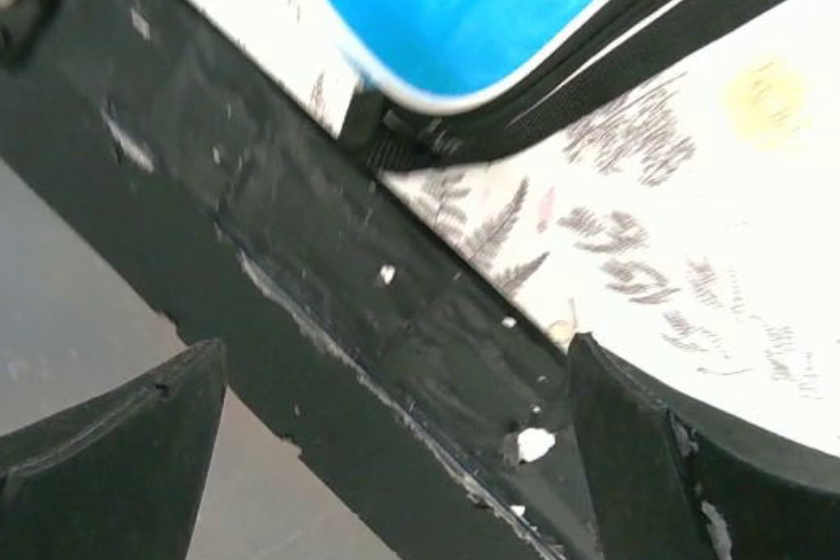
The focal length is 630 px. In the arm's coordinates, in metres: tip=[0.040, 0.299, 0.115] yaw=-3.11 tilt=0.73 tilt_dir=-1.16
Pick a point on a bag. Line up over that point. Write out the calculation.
Bag: at (613, 55)
Where the gripper would land: (482, 274)
Offset right in the image ≈ 0.044 m
Offset up in the image ≈ 0.079 m
Image right, in the arm's axes = (cos(yaw), sin(yaw)) = (cos(-3.11), sin(-3.11)) = (-1.000, -0.032)
Image up, in the arm's axes = (-sin(yaw), cos(yaw)) = (0.032, -1.000)
Move = offset right · image right + offset up · image up = 0.044 · (-1.000, -0.032) + 0.079 · (0.032, -1.000) = (-0.041, -0.080) m
New position = tip + move = (0.040, 0.299) + (-0.041, -0.080) = (-0.001, 0.219) m
Length of the move = √((-0.041)² + (-0.080)²) = 0.090 m
Lined up to begin with (within 0.02 m)? 0.090 ≥ 0.02, so no
